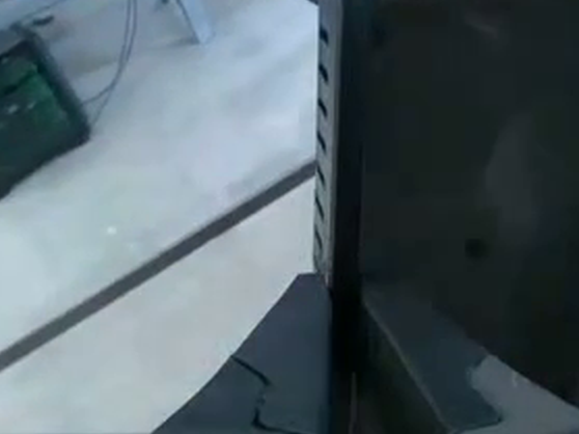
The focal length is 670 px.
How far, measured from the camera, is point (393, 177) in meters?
0.160

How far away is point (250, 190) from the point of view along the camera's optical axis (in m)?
2.250

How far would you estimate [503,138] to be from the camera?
6.43 inches

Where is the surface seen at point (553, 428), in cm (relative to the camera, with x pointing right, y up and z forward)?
(2.3, -1.8, 6.0)

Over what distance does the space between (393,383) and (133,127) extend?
2.801m

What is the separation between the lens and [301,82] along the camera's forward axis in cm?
262.4

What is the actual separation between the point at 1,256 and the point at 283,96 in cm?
120.8

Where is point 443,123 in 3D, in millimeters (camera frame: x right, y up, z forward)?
(36, 22, 159)

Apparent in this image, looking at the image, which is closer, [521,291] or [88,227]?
[521,291]

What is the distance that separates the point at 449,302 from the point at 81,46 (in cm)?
347.8

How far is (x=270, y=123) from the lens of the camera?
249.1 cm

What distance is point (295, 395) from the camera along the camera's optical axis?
2.62 inches

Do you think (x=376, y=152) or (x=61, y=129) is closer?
(x=376, y=152)

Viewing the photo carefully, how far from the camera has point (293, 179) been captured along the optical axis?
222.5 centimetres

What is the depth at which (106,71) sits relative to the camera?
311.6 cm

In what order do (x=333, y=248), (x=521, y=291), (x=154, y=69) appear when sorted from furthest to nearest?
(x=154, y=69) > (x=521, y=291) > (x=333, y=248)

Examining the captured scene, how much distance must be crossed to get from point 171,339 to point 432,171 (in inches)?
70.95

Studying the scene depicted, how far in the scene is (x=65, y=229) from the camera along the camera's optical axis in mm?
2419

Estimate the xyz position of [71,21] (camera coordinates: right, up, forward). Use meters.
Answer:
(-1.152, 1.031, 3.472)

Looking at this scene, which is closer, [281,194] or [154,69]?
[281,194]

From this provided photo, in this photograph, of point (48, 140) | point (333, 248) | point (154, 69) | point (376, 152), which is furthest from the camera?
point (154, 69)

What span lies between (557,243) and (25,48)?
106.97 inches

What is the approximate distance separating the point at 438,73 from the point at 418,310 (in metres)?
0.081
